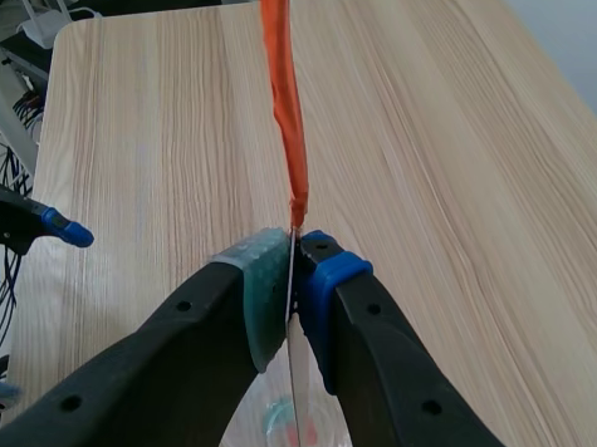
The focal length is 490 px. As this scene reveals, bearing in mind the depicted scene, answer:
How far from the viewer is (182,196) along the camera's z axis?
49.0 centimetres

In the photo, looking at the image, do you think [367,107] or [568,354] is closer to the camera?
[568,354]

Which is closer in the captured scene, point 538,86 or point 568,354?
point 568,354

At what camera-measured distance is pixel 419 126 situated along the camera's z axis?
539 millimetres

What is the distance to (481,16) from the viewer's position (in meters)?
0.67

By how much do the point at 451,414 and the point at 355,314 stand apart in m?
0.03

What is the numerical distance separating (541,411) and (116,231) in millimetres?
392

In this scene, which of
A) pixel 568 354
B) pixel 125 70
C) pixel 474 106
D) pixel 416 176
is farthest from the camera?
pixel 125 70

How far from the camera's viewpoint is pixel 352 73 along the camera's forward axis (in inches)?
23.54

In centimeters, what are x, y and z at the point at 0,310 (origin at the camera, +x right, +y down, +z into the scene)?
(-72.4, 21.4, 124.5)

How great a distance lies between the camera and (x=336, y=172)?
1.647 feet

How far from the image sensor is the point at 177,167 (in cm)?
51.3

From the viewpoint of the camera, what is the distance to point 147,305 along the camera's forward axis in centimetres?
41.9

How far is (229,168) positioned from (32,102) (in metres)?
0.86

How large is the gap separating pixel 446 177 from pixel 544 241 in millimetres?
114

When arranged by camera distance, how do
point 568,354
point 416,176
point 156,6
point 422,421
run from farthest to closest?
point 156,6, point 416,176, point 568,354, point 422,421

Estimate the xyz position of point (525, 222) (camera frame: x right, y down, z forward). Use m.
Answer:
(0.217, -0.001, 0.453)

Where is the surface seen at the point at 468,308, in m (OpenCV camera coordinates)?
(0.143, 0.072, 0.402)

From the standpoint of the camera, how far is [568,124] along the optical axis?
0.53m

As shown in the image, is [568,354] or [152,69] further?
[152,69]

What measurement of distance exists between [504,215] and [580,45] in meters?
0.60

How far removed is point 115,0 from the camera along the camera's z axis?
4.085ft

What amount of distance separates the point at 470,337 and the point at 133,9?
1160mm
